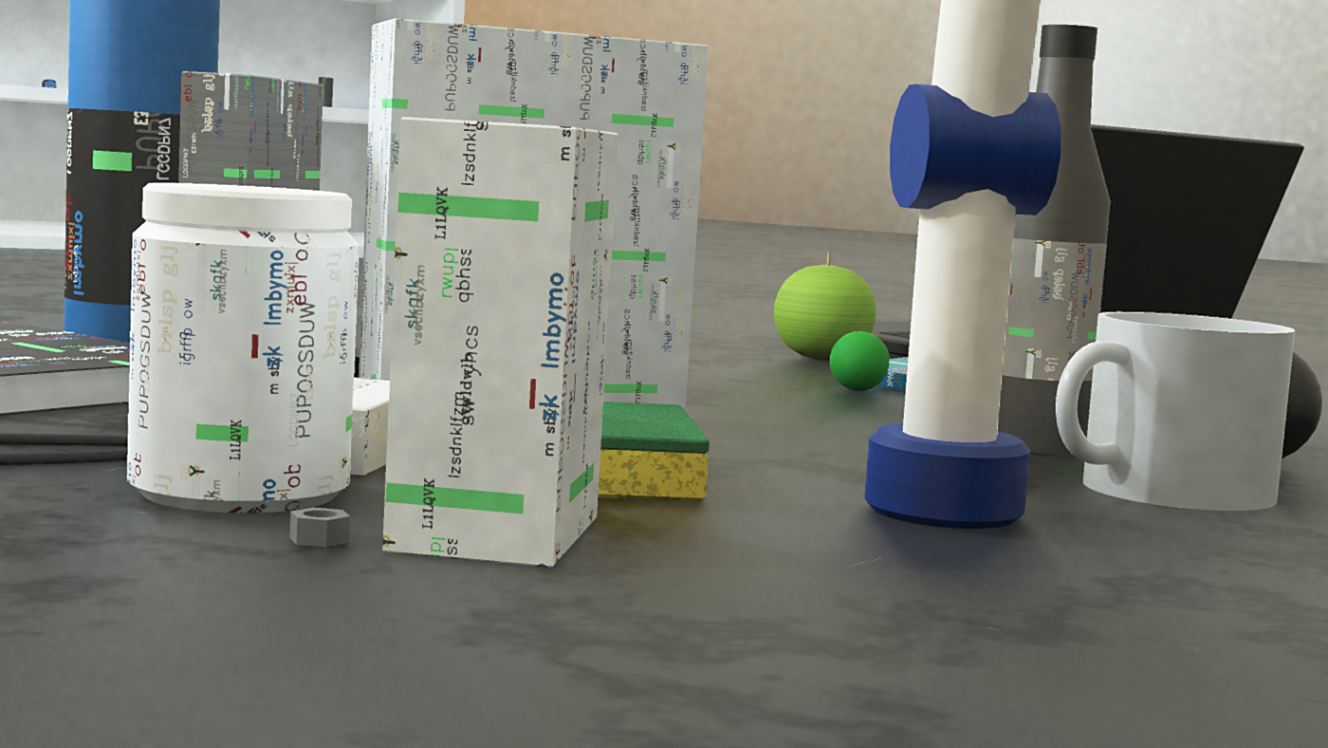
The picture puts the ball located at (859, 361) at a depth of 45 inches.
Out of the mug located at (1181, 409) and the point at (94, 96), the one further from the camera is the point at (94, 96).
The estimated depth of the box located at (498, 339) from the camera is 24 inches.
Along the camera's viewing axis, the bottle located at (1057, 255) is 37 inches out.
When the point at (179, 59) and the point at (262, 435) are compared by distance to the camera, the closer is the point at (262, 435).
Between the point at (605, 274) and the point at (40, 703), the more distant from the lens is the point at (605, 274).
